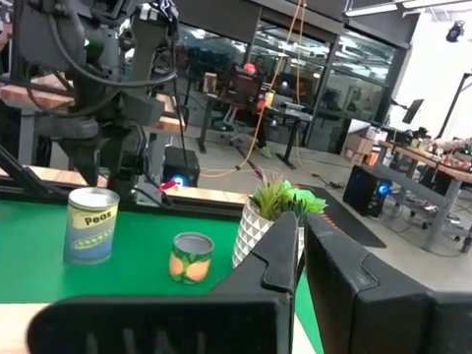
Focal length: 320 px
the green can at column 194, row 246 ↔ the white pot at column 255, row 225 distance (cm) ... 10.0
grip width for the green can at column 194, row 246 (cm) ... 6.0
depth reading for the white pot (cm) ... 50.9
